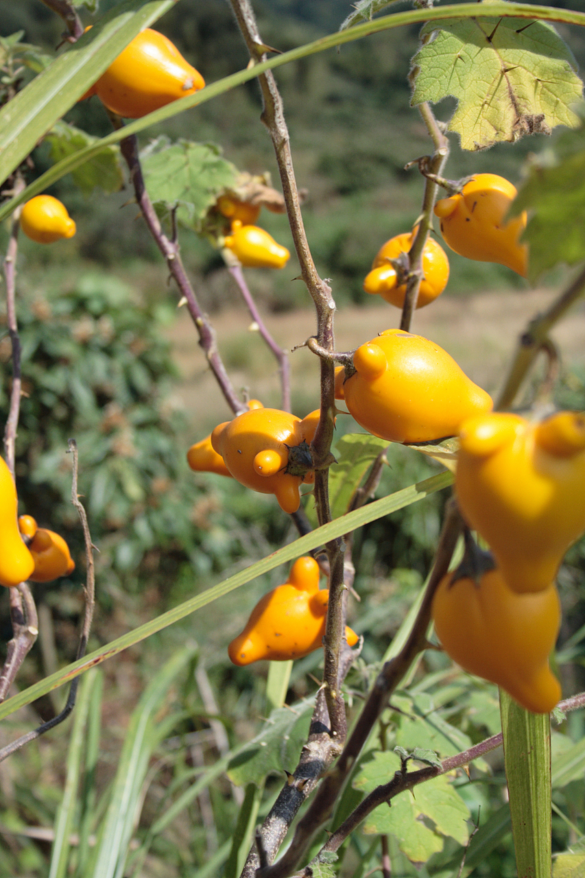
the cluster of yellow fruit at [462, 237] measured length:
0.087 metres
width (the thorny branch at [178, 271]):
0.009 metres
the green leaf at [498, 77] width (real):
0.088 metres
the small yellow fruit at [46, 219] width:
0.036 metres
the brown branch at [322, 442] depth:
0.376 metres
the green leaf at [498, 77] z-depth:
0.439 metres
